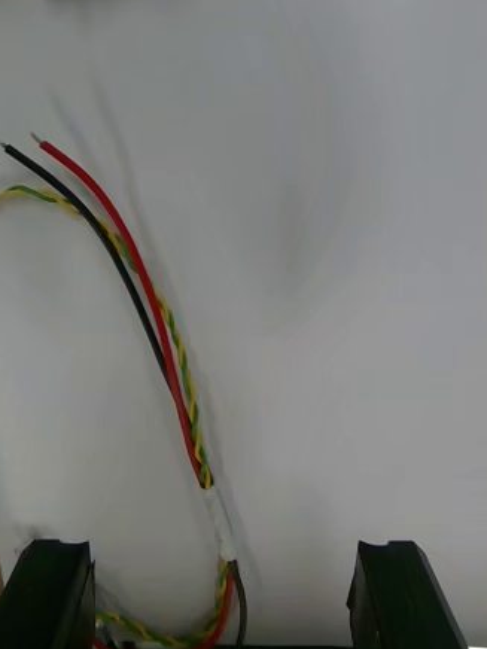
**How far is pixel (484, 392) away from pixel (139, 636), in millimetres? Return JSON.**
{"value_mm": 127}

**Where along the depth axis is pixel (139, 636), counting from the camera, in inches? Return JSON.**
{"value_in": 7.4}

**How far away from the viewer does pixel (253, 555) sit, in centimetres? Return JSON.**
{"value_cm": 17.4}

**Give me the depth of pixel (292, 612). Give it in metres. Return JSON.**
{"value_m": 0.181}

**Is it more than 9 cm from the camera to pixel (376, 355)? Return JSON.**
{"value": true}

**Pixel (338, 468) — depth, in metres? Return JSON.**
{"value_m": 0.161}

